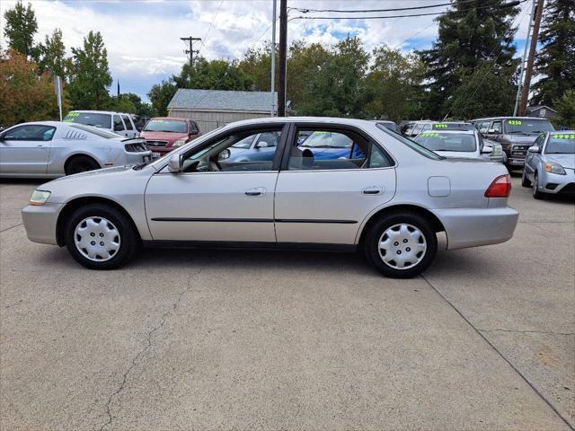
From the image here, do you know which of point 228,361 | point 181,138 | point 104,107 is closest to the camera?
point 228,361

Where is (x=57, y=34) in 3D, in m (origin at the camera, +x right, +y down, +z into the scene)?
(-19.79, -15.60, 38.31)

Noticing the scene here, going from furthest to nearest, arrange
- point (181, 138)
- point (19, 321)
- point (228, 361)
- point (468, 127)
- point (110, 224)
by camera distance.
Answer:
point (181, 138) → point (468, 127) → point (110, 224) → point (19, 321) → point (228, 361)

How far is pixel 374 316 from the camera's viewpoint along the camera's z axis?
3.70 m

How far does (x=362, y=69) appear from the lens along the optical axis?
46875 mm

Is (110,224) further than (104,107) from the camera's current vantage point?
No

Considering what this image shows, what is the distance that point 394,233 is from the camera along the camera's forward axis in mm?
4469

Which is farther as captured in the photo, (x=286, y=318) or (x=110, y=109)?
(x=110, y=109)

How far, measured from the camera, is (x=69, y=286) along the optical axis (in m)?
4.30

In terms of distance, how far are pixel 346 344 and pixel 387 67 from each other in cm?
5068

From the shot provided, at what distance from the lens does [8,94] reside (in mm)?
21922

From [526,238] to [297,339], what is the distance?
4.71 m

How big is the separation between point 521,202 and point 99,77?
37721mm

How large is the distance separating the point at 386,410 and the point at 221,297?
6.46 ft

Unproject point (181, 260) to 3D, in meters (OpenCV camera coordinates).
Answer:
(-1.22, 0.52, 5.08)

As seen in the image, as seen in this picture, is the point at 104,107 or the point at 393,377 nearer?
the point at 393,377

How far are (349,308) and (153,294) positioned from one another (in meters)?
1.80

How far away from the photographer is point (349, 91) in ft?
80.5

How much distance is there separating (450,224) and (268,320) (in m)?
2.10

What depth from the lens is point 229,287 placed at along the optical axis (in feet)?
14.1

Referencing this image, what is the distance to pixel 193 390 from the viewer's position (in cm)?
268

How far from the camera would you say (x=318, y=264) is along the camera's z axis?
5.02 metres

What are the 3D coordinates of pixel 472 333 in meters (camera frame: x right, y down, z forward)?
(1.43, 0.91, 3.43)
